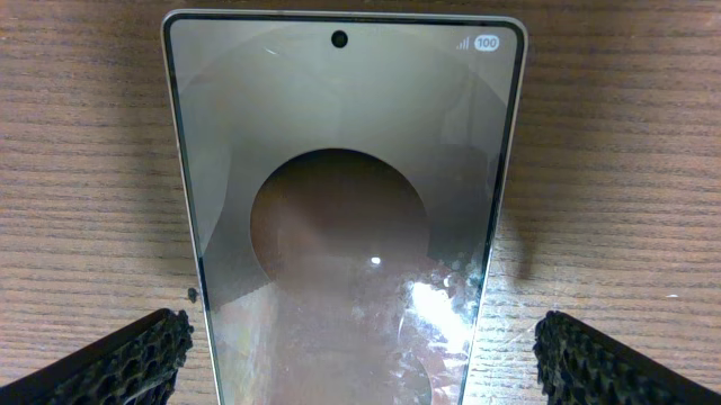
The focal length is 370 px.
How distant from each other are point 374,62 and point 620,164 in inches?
2.71

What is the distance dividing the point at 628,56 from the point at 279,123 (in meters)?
0.083

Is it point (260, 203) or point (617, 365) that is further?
point (260, 203)

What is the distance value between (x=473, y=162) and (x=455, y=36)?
0.029 metres

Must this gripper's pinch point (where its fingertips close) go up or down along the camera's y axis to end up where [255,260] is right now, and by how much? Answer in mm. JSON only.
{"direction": "up", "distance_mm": 18}

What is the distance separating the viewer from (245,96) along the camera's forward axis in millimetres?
84

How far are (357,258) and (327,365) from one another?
1.57 inches

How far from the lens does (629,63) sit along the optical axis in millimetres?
85

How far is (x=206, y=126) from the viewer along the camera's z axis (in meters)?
0.087

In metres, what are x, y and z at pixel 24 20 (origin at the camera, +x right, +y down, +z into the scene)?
(-0.080, -0.043, 0.086)

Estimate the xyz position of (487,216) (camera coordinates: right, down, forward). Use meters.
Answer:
(0.032, 0.003, 0.094)

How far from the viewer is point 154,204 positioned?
0.333 ft

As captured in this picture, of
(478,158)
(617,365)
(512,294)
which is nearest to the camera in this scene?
(617,365)

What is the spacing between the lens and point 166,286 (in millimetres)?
111

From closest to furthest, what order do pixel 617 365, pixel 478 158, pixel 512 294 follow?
pixel 617 365 → pixel 478 158 → pixel 512 294

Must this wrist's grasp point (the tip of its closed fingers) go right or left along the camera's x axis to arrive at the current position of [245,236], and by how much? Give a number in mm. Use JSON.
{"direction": "left", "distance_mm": 31}

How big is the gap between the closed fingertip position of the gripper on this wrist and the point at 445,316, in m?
0.028

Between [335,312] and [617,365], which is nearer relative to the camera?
[617,365]

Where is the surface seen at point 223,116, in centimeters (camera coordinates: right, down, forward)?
(-3.3, -2.0, 8.6)

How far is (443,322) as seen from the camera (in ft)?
0.354

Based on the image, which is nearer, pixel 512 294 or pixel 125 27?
pixel 125 27

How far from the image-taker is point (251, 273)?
0.339ft

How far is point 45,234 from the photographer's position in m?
0.106

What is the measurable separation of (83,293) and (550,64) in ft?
0.482

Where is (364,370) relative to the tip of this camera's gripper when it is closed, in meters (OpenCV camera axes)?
(0.001, 0.019, 0.020)

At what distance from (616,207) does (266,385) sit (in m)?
0.118

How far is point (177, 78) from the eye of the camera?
0.083m
